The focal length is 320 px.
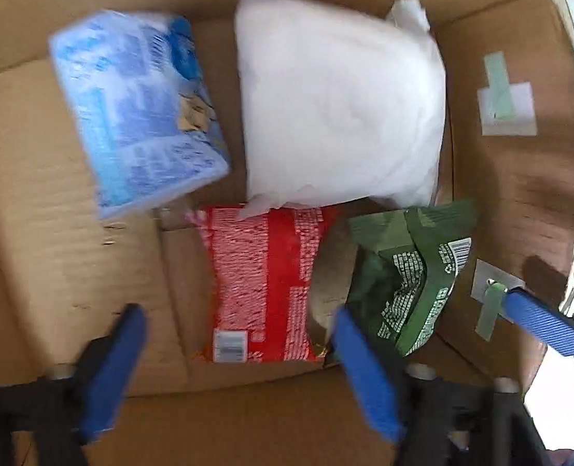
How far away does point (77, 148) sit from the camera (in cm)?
14.2

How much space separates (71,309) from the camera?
0.163m

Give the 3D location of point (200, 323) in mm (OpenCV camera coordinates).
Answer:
(-52, 57, 187)

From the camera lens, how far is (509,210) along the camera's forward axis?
175 mm

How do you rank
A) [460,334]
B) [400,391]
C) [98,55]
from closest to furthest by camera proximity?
[400,391] → [98,55] → [460,334]

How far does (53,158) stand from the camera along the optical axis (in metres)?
0.139

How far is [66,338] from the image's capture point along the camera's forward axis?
6.55 inches

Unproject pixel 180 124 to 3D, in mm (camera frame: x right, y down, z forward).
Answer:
(-44, -46, 124)

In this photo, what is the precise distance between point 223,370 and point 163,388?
45 mm

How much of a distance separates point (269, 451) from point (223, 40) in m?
0.229

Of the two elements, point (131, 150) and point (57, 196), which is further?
point (57, 196)

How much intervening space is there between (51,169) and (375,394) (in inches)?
7.31

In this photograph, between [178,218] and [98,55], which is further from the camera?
[178,218]

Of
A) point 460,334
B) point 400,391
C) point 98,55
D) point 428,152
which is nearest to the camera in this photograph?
point 400,391

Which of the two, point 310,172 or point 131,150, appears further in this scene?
point 310,172

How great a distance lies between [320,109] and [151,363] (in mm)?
181

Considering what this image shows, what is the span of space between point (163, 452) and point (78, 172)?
0.549 ft

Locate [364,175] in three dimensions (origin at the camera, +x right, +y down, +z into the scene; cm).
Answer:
(3.5, -2.5, 14.0)

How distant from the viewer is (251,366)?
201 mm

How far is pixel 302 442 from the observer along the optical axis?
6.05 inches

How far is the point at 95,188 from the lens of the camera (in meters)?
0.150

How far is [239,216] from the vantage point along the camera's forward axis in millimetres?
160

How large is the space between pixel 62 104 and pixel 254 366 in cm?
20.2
